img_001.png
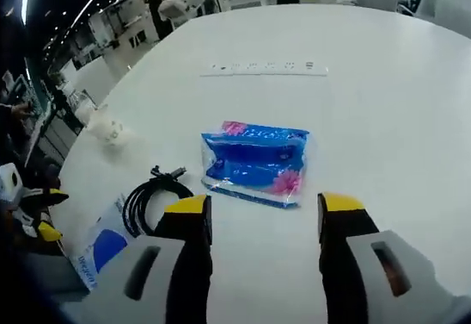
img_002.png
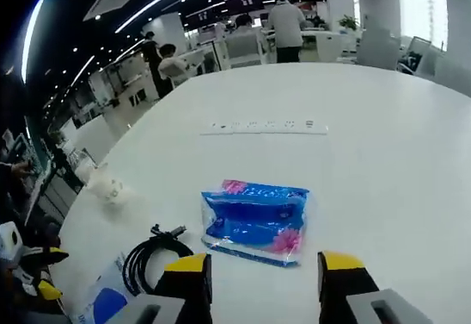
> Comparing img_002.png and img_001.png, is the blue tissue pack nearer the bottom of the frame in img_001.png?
no
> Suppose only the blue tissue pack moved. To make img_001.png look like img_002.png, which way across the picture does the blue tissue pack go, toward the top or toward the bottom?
toward the bottom
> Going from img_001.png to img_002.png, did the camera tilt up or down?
up
